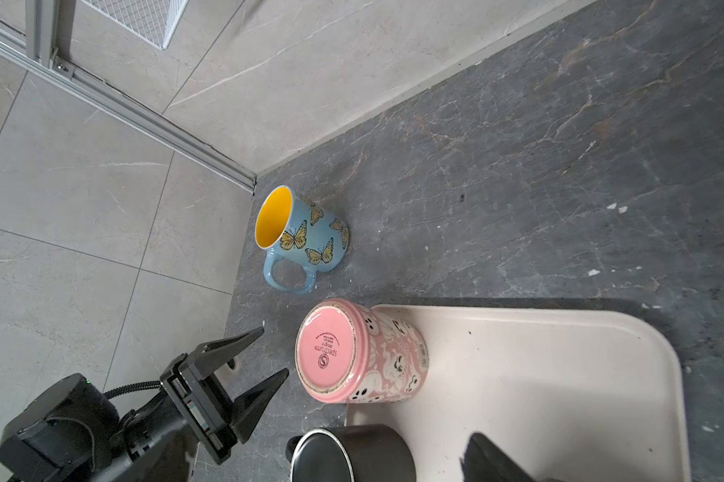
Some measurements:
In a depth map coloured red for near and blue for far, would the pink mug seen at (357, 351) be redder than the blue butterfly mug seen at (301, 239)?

yes

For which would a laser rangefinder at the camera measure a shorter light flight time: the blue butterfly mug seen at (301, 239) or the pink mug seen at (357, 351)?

the pink mug

